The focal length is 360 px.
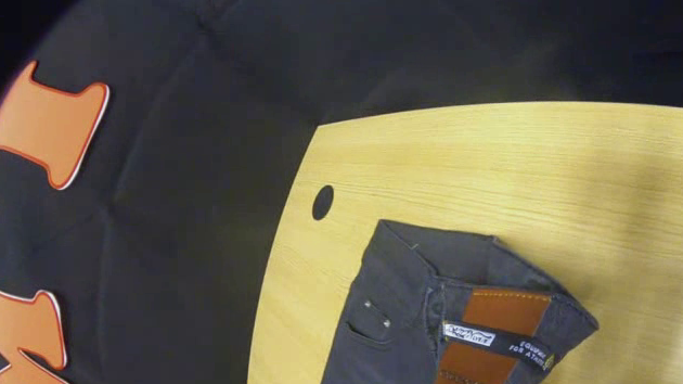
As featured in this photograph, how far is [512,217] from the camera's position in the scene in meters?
0.248

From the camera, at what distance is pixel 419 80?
2.194 ft

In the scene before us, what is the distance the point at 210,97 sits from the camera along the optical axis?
1.701 feet

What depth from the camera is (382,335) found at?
0.300 meters

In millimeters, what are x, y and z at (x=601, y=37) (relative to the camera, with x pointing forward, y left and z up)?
(528, -484, 417)

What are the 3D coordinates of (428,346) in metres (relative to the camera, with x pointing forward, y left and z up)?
(0.247, -0.064, -0.140)

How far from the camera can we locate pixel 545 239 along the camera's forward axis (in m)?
0.216

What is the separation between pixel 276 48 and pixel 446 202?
439 mm

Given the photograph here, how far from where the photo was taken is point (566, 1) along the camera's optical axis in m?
0.495

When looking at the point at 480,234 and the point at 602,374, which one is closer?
the point at 602,374

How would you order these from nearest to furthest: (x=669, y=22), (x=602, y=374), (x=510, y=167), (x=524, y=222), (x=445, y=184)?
(x=602, y=374)
(x=524, y=222)
(x=510, y=167)
(x=445, y=184)
(x=669, y=22)

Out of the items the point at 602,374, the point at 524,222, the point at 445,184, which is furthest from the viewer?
the point at 445,184

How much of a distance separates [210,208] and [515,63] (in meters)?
0.674

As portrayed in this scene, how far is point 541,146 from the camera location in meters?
0.252

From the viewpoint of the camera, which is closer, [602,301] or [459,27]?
[602,301]

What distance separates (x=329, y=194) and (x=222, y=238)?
0.686 ft

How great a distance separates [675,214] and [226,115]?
1.914ft

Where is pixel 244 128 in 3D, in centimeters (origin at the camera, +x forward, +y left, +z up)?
(56.4, 16.8, 12.2)

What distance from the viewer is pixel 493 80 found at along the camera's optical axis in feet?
2.261

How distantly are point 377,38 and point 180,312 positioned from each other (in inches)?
24.96

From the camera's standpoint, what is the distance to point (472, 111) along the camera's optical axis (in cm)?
33.8

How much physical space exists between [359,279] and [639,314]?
274 millimetres

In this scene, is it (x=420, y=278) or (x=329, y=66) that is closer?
(x=420, y=278)
